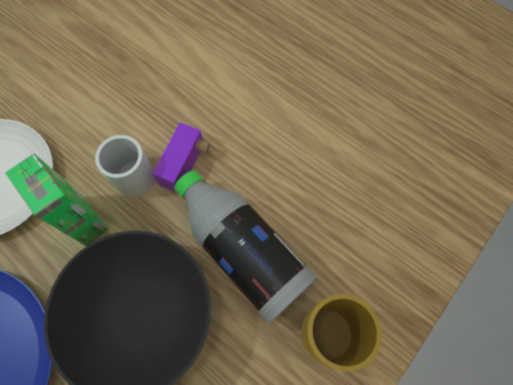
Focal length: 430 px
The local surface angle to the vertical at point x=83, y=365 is 30 deg.
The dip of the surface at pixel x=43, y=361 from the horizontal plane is 24 deg.
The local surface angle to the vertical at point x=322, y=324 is 90 deg.
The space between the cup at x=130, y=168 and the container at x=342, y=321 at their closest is 22 centimetres.
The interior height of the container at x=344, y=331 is 9 centimetres.
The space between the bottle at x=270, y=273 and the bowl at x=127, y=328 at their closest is 2 centimetres.
